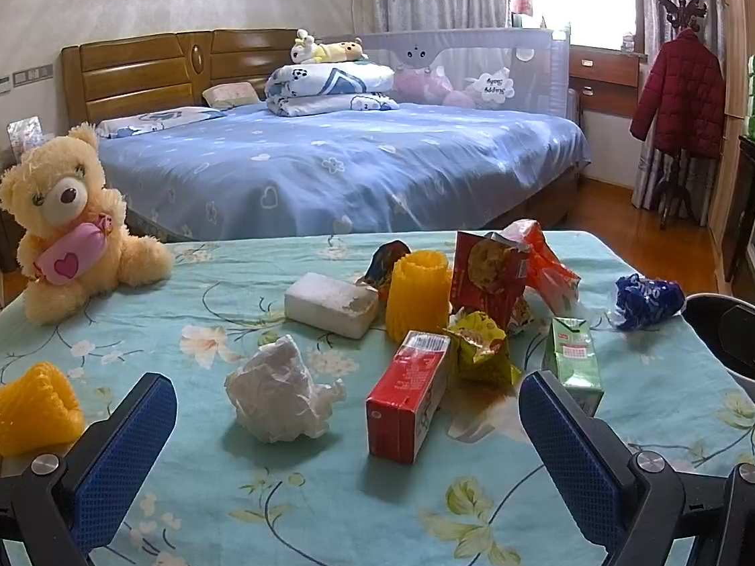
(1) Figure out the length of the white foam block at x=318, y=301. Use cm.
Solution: Roughly 9.1 centimetres
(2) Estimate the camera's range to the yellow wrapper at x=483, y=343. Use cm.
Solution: Roughly 30.5 centimetres
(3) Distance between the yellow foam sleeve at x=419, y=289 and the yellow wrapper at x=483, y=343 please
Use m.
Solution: Roughly 0.074 metres
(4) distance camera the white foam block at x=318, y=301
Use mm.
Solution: Roughly 395 millimetres
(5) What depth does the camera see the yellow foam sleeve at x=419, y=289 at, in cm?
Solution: Roughly 35.1 centimetres
